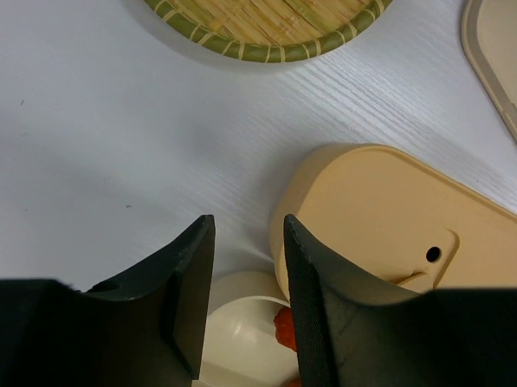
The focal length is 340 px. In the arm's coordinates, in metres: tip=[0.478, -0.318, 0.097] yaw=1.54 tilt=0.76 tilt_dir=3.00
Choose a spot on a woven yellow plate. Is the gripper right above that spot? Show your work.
Woven yellow plate: pixel (260, 16)
Where the gripper would land: (235, 196)
Gap right in the picture: about 0.014 m
Gap up in the picture: about 0.106 m
Picture right, in the arm's axes = (cos(yaw), sin(yaw)) = (cos(1.54), sin(1.54)) = (0.031, 1.000)
Picture up, in the arm's axes = (-sin(yaw), cos(yaw)) = (-1.000, 0.031)
Move = gap right * picture right + gap up * picture up = 0.014 * (0.031, 1.000) + 0.106 * (-1.000, 0.031) = (-0.106, 0.017) m
Target = tip + move = (0.478, -0.318) + (-0.106, 0.017) = (0.372, -0.301) m
Length of the move = sqrt((-0.106)^2 + 0.017^2) = 0.107 m
Lined up (within 0.02 m)? 0.107 >= 0.02, so no
